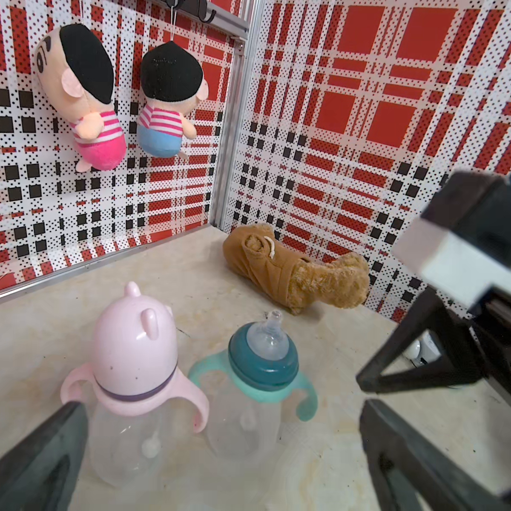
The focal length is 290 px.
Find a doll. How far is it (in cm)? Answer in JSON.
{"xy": [73, 64], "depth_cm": 35.5}
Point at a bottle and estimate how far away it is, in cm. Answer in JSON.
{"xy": [133, 373], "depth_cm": 20.7}
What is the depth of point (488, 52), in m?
0.470
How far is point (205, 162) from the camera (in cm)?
78.9
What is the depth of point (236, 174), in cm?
82.5
